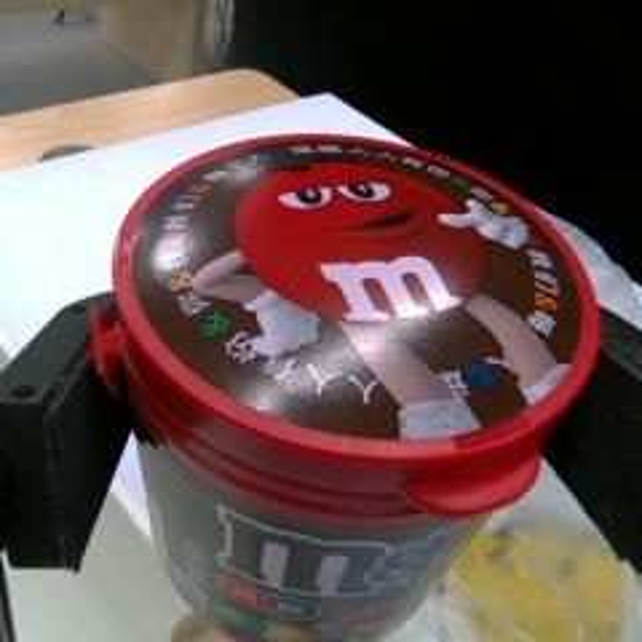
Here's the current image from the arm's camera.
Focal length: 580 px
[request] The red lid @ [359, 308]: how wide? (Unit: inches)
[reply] 2.4 in
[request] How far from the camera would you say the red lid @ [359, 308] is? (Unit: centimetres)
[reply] 7.5 cm
